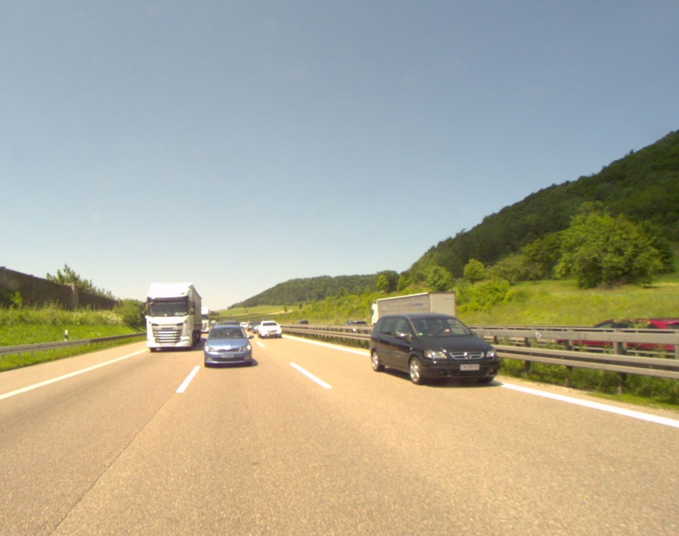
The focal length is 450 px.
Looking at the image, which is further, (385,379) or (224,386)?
(385,379)

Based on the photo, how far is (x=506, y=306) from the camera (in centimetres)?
5928

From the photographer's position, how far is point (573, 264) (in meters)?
81.7

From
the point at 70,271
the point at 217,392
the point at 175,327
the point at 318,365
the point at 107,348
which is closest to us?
the point at 217,392

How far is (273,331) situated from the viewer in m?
39.8

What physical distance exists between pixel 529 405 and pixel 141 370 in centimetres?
1187

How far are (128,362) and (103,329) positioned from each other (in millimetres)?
26042

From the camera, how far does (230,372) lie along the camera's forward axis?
13779 millimetres

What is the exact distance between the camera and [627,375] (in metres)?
9.16

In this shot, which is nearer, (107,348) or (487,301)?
(107,348)

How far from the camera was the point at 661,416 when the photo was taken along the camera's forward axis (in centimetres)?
835

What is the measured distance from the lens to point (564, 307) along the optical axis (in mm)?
48642

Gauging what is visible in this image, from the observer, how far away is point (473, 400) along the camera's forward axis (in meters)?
9.16

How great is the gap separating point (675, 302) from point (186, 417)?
41.4 metres

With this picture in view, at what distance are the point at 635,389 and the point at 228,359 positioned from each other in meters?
10.1

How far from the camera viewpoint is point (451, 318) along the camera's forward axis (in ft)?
140

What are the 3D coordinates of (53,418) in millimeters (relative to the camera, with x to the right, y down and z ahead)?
(-5104, 2662, 6772)

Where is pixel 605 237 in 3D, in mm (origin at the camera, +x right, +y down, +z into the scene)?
(33703, -3294, 71238)

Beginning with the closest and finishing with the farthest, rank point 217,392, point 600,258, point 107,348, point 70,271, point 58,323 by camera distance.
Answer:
point 217,392 < point 107,348 < point 58,323 < point 70,271 < point 600,258

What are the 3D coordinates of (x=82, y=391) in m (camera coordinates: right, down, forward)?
(-6.34, 3.02, 9.61)

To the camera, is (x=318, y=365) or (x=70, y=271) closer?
(x=318, y=365)

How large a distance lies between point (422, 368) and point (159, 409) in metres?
5.82

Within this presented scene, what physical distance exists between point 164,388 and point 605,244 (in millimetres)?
71516
